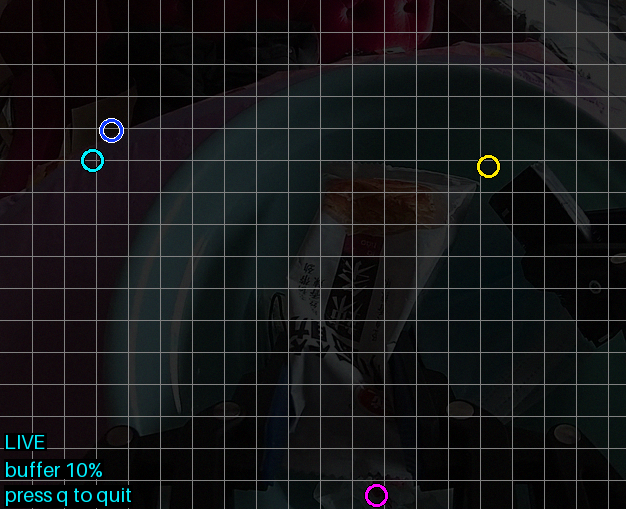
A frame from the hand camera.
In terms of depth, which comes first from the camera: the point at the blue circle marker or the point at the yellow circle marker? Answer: The point at the yellow circle marker is nearer the lens.
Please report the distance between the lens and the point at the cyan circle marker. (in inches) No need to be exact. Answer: Somewhere near 11 inches.
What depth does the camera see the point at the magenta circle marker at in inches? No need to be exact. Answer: Around 5 inches.
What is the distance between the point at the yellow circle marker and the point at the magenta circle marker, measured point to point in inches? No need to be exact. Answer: About 7 inches, straight-line.
